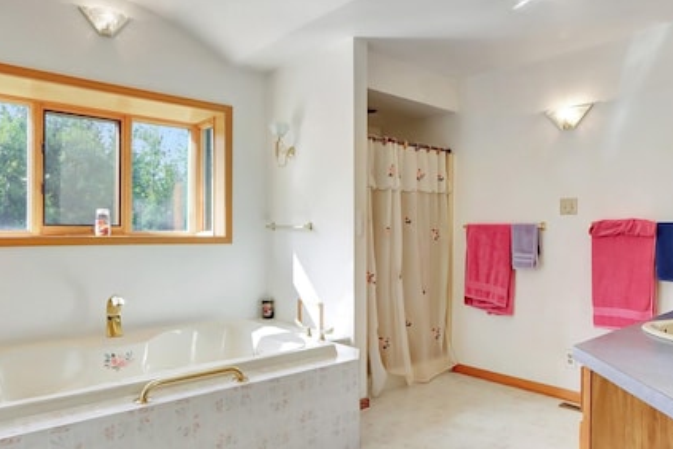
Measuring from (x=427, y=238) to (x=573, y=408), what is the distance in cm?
149

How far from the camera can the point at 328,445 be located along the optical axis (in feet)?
7.63

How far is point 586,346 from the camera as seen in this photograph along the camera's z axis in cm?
135

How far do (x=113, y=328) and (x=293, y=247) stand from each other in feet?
4.18

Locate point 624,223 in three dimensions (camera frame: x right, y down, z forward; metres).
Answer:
(1.74, 0.00, 2.93)

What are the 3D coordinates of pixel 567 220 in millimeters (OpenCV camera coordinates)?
(1568, -26, 3278)

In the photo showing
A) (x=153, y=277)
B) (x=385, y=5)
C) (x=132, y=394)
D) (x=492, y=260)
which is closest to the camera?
(x=132, y=394)

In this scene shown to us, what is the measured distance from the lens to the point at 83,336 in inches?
105

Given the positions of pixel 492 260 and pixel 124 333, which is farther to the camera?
pixel 492 260

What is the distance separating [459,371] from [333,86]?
2455 mm

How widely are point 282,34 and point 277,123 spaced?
59 cm

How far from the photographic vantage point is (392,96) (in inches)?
134

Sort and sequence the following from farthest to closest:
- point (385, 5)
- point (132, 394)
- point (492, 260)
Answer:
point (492, 260) > point (385, 5) > point (132, 394)

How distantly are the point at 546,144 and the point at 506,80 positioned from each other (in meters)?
0.60

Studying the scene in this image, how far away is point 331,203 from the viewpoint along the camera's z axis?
304 cm

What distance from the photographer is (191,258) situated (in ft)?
10.4

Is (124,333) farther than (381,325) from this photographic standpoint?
No

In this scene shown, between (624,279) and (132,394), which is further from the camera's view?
(624,279)

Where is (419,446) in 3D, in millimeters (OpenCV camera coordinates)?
(436, 1180, 2503)

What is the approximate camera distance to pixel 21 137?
274cm

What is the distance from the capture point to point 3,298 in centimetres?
245

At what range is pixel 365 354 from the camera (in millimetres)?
3067

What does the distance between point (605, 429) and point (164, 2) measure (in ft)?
9.88
